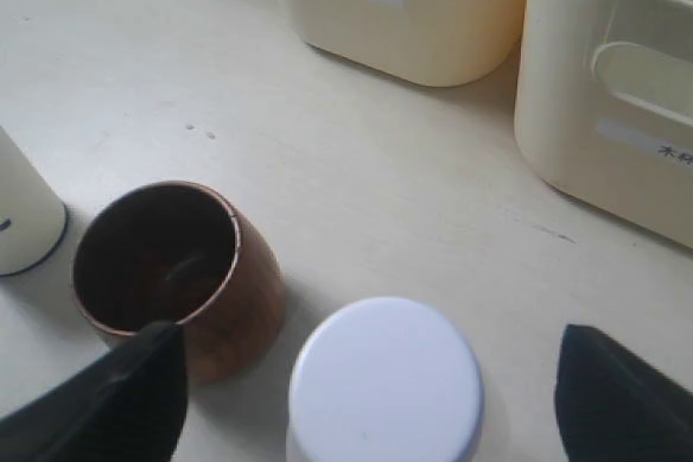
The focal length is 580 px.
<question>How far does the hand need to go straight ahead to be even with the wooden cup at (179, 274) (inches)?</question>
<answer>5.7</answer>
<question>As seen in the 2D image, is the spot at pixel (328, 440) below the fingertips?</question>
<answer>yes</answer>
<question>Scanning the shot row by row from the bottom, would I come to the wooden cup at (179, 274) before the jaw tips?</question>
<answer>no</answer>
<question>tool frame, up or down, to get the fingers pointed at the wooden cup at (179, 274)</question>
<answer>down</answer>
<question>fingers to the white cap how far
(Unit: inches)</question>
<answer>0.3</answer>
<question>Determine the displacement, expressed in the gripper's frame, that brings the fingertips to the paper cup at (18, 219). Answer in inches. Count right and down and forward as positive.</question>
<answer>-6.8, 1.3, 6.6</answer>
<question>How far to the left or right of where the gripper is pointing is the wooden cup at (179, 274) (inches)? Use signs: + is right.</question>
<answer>-3.6</answer>
